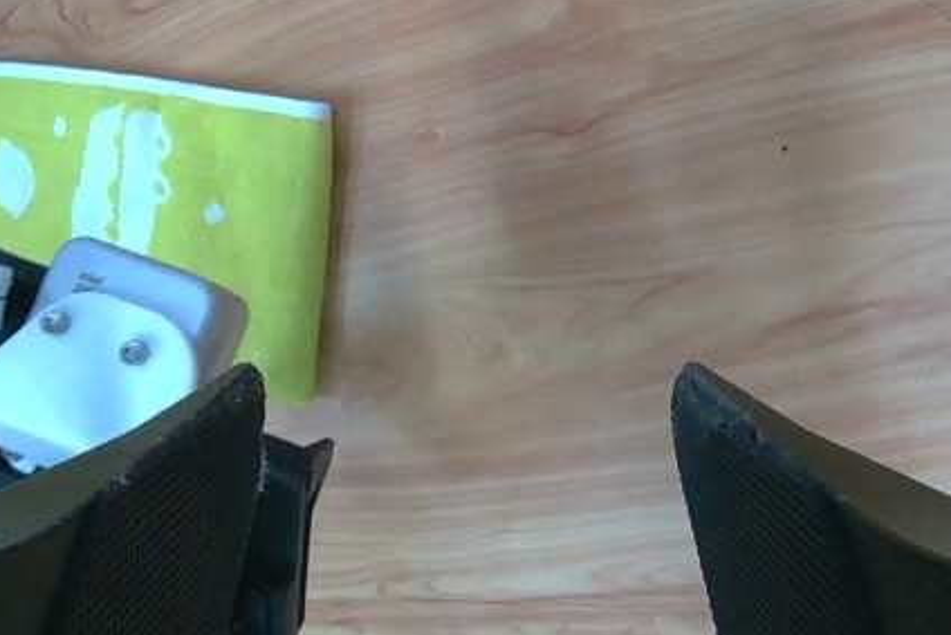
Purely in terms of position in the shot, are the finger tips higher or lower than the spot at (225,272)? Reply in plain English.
The finger tips are lower in the shot.

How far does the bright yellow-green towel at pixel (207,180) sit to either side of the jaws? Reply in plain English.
The lateral move that lines the hand up with the bright yellow-green towel at pixel (207,180) is 4.6 inches left.

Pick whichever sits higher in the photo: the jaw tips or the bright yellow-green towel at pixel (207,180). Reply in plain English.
In the photo, the bright yellow-green towel at pixel (207,180) appears higher than the jaw tips.

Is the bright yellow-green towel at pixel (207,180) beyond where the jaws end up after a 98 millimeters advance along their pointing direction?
yes

